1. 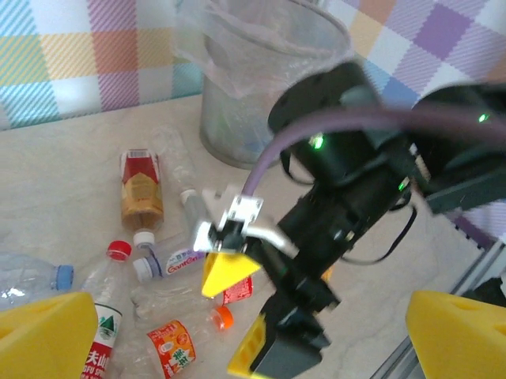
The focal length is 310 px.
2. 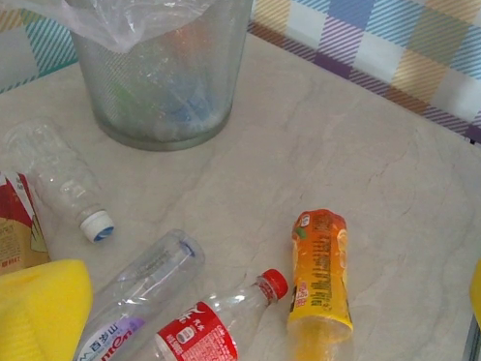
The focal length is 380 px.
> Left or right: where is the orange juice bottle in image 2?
Right
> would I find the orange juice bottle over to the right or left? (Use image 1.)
Left
